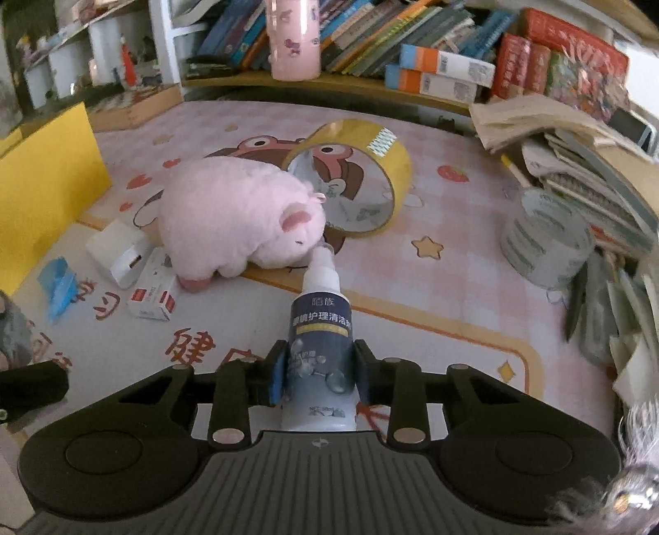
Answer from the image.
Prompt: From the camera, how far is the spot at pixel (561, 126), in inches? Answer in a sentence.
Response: From the lens, the spot at pixel (561, 126) is about 8.2 inches away.

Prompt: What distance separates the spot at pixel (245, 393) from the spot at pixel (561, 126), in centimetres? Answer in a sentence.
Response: The real-world distance between the spot at pixel (245, 393) and the spot at pixel (561, 126) is approximately 34.5 centimetres.

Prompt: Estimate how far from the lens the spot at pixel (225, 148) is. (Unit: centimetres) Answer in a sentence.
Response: The spot at pixel (225, 148) lies at roughly 34.8 centimetres from the camera.

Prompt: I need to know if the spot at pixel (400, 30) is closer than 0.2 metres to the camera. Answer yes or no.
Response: no

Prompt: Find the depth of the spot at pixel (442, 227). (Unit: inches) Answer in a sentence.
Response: The spot at pixel (442, 227) is at a depth of 9.6 inches.

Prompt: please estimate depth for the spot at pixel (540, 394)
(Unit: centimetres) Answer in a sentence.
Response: The spot at pixel (540, 394) appears at a camera distance of 14.2 centimetres.

